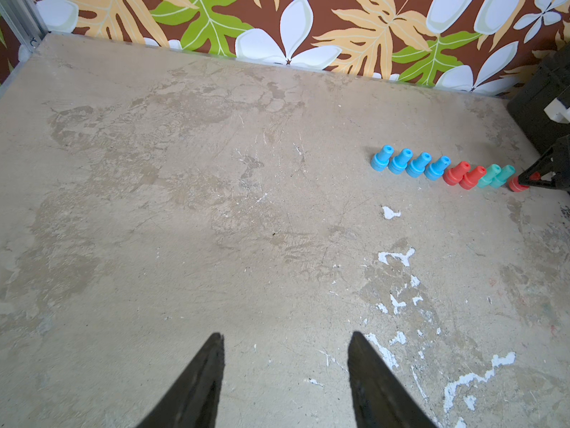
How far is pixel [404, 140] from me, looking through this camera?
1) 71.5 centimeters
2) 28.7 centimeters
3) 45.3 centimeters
3
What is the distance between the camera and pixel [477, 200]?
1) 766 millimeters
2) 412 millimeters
2
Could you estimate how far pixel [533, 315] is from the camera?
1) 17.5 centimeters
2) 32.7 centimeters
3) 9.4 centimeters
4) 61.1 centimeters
2
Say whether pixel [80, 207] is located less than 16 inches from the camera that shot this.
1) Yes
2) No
1
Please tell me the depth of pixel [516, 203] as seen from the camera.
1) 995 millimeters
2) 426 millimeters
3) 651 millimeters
2
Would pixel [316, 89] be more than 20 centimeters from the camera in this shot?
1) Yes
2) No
1
